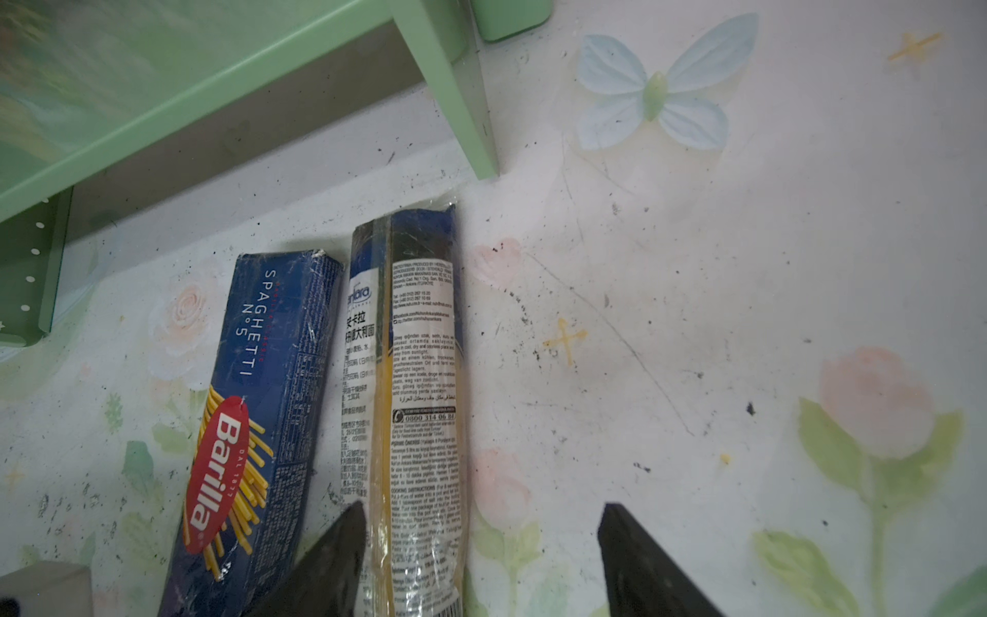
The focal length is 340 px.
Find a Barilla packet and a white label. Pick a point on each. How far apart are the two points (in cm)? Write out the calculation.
Barilla packet: pixel (248, 483), depth ≈ 21.1 cm
White label: pixel (426, 519), depth ≈ 17.7 cm
Gap across the image ≈ 11.5 cm
Depth gap = 21.1 − 17.7 = 3.4 cm
Straight-line distance = √(gap across the image² + depth gap²) = √(11.5² + 3.4²) = 12.0 cm
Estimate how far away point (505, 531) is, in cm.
19.4
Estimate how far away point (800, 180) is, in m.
0.18
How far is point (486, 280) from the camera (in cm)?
22.4
